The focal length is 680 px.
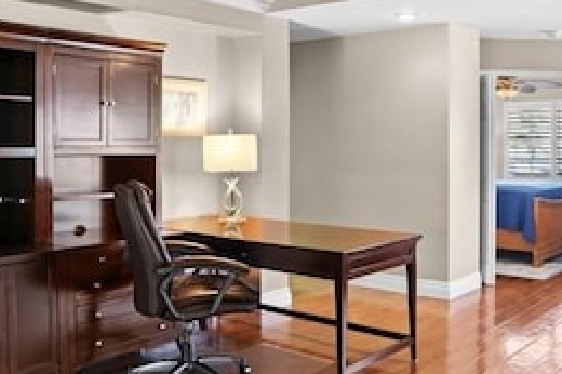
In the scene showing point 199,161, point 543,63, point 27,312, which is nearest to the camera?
point 27,312

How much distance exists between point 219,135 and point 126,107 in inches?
43.3

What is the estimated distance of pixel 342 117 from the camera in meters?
6.67

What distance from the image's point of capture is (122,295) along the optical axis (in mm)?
4195

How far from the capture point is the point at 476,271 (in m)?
6.39

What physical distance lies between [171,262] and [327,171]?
3.42m

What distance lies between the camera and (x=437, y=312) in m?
5.56

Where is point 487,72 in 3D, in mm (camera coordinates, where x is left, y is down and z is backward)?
(-2042, -1131, -6477)

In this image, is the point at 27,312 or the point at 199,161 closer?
the point at 27,312

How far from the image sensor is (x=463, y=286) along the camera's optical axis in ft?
20.2

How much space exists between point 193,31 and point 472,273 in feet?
11.0

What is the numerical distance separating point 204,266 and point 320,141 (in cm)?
338

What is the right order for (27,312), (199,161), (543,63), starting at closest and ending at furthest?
(27,312), (199,161), (543,63)

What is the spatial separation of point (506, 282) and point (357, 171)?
73.6 inches

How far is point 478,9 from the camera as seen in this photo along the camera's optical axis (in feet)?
17.3

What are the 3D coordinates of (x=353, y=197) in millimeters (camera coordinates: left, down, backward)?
(-729, 95, -6640)

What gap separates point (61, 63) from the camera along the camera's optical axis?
401cm

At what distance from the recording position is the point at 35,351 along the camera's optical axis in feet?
12.5

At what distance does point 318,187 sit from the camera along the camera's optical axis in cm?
689

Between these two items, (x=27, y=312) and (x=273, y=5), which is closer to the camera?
(x=27, y=312)

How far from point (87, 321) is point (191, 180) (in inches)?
65.3

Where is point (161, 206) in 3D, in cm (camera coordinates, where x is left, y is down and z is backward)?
(87, 13, -511)
